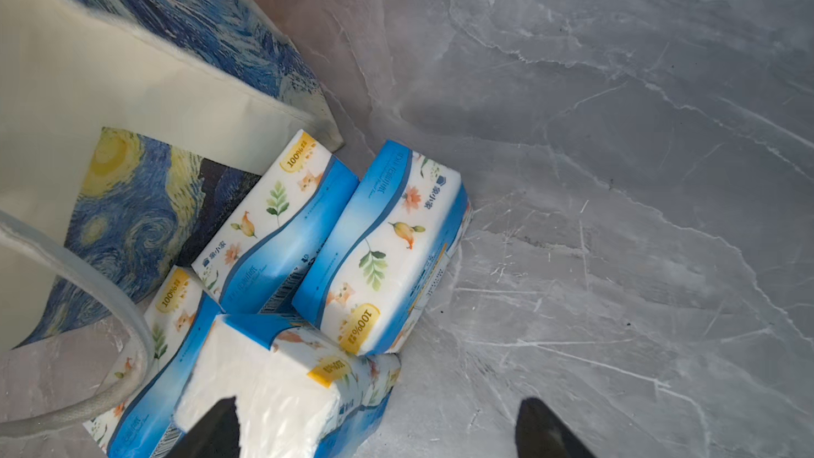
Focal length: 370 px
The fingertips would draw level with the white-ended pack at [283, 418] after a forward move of 0.067 m.
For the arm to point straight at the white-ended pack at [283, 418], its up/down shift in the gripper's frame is 0.093 m down.
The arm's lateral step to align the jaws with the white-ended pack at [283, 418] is 0.052 m to the left.
